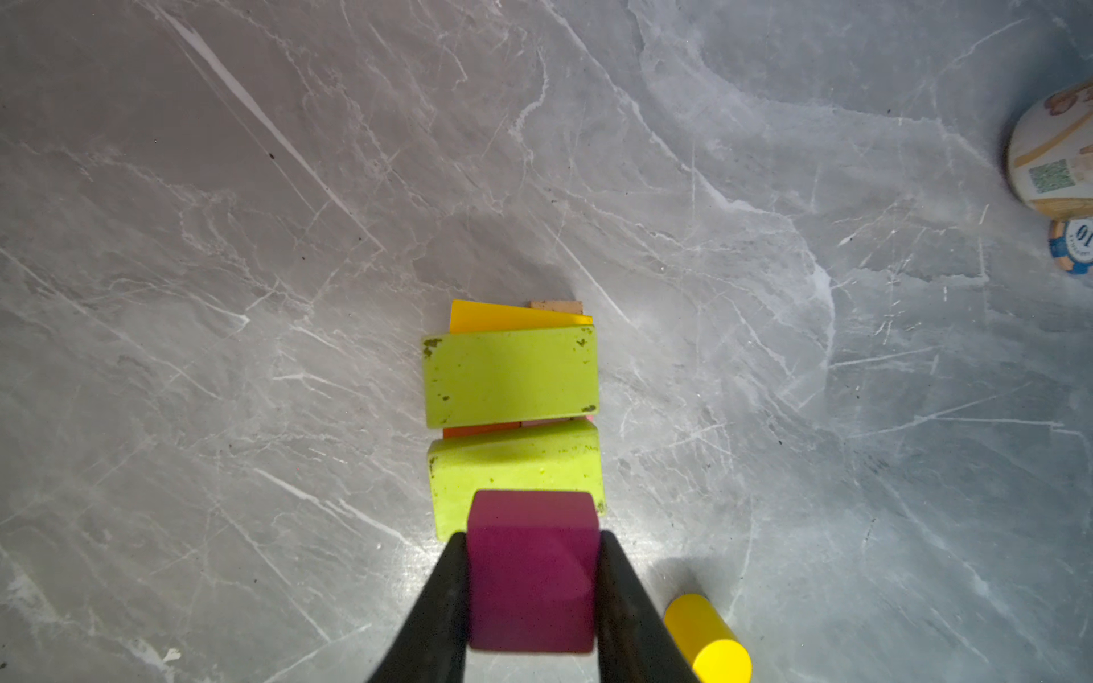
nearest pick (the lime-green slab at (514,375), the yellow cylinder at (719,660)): The lime-green slab
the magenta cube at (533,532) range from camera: 85mm
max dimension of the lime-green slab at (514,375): 59mm
